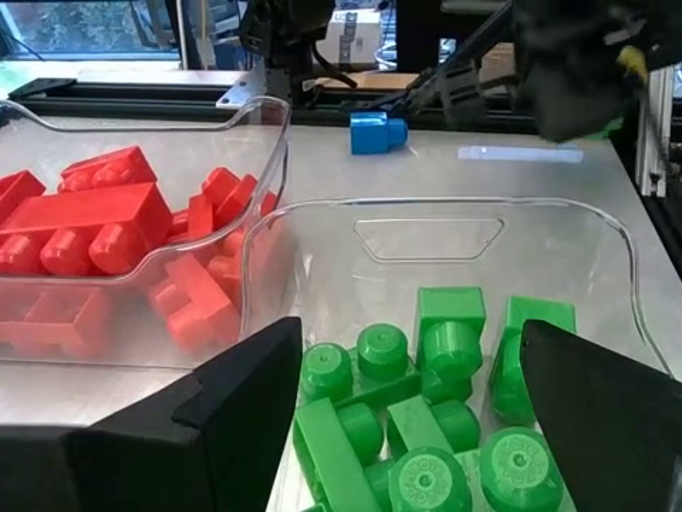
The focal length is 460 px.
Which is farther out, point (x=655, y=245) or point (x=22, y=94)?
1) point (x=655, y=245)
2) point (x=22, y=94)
2
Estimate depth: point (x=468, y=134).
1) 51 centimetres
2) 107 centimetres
1
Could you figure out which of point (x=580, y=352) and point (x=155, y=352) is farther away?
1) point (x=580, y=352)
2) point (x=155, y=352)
2
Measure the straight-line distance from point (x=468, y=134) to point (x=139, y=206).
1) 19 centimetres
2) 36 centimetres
2
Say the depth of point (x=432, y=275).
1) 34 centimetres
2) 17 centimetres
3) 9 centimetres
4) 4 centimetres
1
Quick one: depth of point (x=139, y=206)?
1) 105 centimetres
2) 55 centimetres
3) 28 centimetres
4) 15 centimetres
3
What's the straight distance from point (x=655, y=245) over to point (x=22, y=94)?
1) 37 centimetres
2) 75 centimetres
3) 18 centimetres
2
